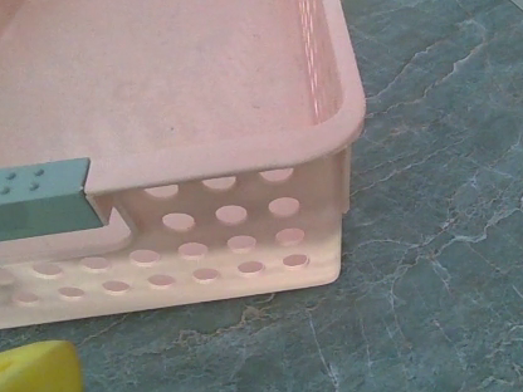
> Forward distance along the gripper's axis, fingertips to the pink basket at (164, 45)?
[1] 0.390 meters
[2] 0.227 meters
[2] 0.227 meters
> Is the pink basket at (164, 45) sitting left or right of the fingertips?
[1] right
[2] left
[2] left
